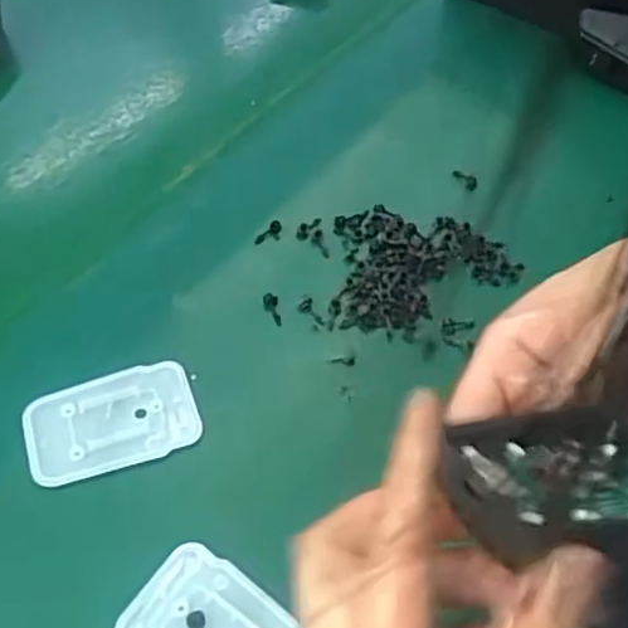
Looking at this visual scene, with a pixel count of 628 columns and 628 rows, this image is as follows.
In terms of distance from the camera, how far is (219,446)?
13.44 inches

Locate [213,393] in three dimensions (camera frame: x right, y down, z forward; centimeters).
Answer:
(-4.5, 3.5, 35.4)

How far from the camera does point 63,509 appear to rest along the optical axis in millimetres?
318

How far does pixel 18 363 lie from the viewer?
1213mm

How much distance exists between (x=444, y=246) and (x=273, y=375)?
12.3 centimetres

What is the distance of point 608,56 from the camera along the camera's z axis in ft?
1.638

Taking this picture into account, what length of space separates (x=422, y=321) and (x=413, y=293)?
0.016m

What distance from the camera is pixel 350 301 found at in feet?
1.263

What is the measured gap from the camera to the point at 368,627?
0.181 metres

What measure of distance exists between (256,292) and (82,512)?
129 millimetres

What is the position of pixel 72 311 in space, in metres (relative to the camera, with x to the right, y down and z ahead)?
(-0.356, -0.009, 1.148)

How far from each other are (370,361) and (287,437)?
55 mm

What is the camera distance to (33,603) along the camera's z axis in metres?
0.300

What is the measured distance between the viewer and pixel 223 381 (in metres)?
0.358

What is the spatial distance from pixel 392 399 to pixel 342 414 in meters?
0.025

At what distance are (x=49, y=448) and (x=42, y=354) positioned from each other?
92.4 centimetres

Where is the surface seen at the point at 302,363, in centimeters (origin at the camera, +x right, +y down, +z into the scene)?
(-0.5, 2.2, 36.8)

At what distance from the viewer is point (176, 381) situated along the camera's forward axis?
354 millimetres
